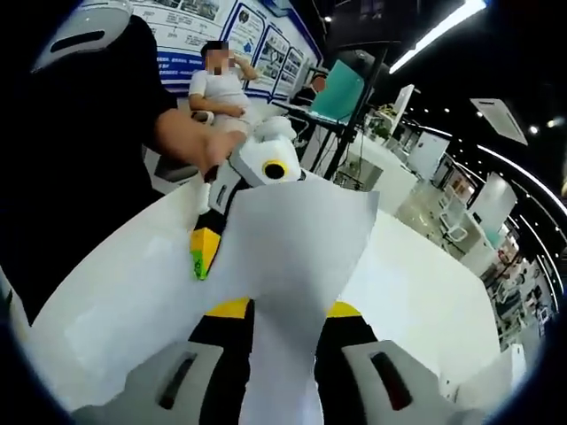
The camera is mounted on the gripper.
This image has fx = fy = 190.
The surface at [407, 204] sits 3.3 m from the camera.
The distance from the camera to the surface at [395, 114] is 2.4 m.
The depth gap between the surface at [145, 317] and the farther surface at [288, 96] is 3.5 m.
